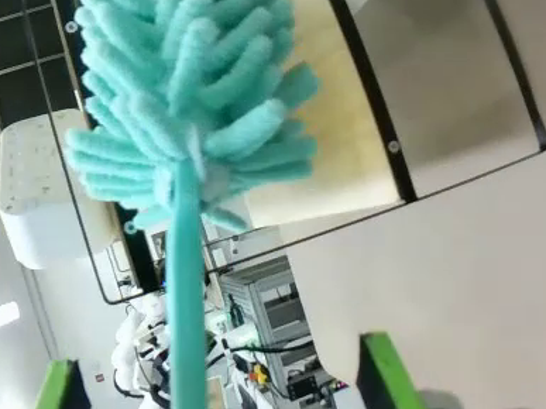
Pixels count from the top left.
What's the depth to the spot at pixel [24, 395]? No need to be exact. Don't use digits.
Three hundred eighty-eight centimetres.
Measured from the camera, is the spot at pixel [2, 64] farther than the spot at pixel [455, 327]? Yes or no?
Yes.
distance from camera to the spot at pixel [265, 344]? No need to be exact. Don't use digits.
Two hundred thirty centimetres.
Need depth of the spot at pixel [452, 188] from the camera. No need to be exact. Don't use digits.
Fifty-two centimetres.
